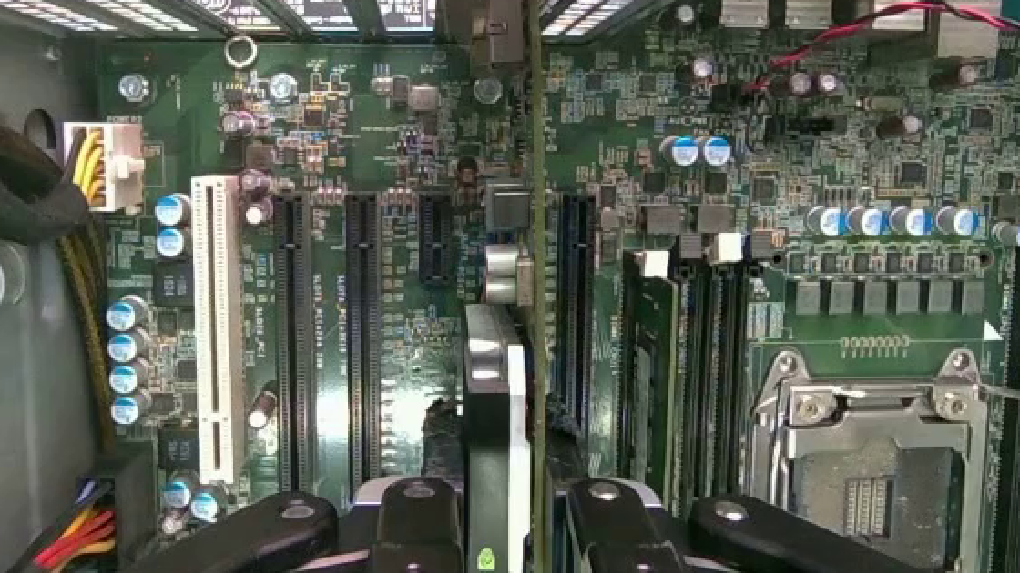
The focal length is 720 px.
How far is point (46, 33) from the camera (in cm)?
18.5
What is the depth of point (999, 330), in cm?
22.2
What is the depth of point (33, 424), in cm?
18.1
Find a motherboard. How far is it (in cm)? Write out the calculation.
Position in the image: (782, 251)
Edges: (110, 286), (1011, 314)
Apparent span = √((1011 − 110)² + (314 − 286)²) = 901 px
Actual span ≈ 27.4 cm
Distance from the camera = focal length × actual span ÷ apparent span = 720 × 27.4 ÷ 901 = 21.9 cm
